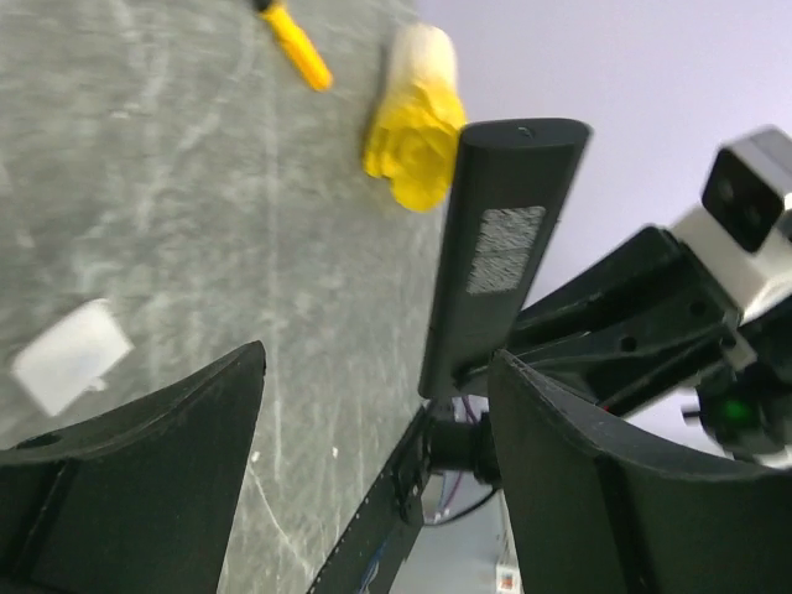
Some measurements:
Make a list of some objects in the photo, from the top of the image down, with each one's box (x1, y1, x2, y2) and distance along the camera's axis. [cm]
yellow screwdriver: [254, 0, 333, 92]; 37.9 cm
white block: [11, 299, 132, 416]; 22.1 cm

